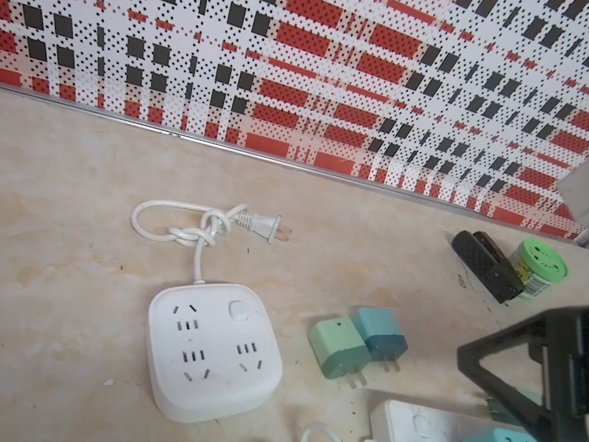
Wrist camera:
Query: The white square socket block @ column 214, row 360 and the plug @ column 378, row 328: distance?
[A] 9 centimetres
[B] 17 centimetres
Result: B
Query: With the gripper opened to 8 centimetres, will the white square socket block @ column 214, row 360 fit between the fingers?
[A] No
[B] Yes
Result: A
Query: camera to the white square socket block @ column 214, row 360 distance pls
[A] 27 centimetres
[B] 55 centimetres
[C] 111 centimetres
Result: A
